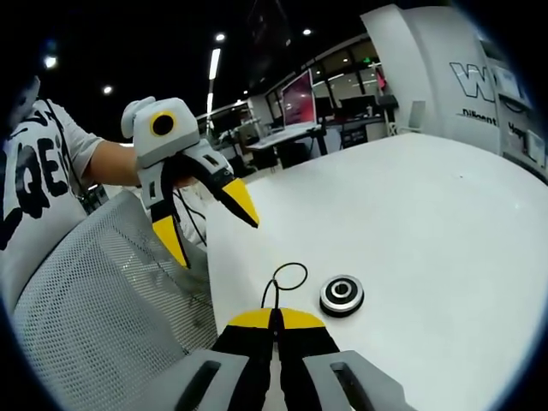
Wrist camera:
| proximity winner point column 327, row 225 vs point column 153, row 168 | point column 153, row 168 |
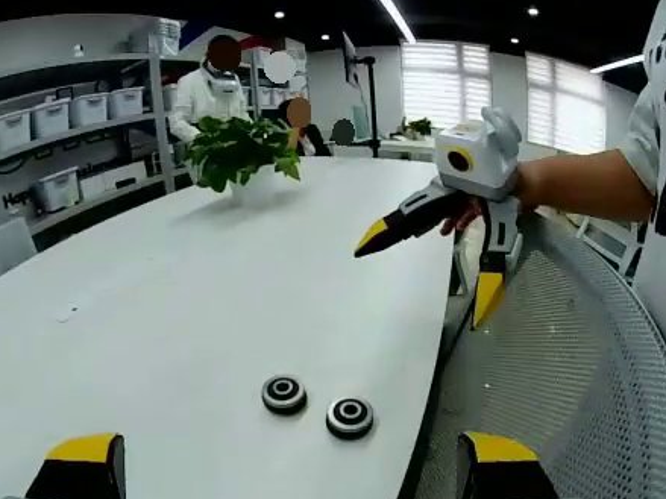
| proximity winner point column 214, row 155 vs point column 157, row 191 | point column 214, row 155 |
